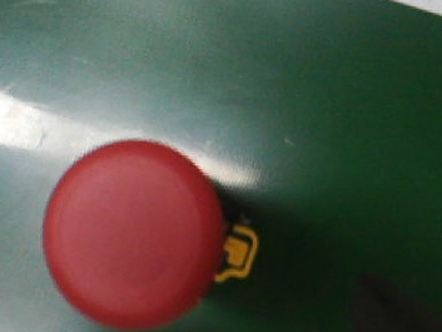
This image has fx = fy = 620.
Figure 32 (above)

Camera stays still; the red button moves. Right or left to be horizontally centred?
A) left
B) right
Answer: B
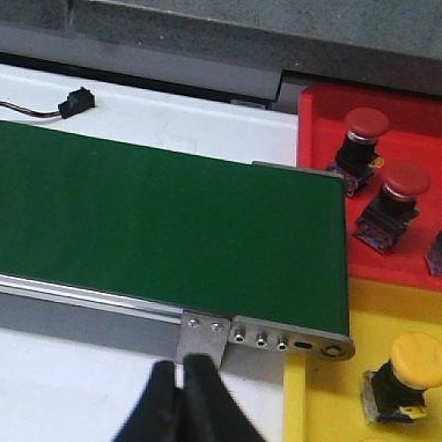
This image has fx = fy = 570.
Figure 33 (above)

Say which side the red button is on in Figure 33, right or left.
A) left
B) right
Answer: B
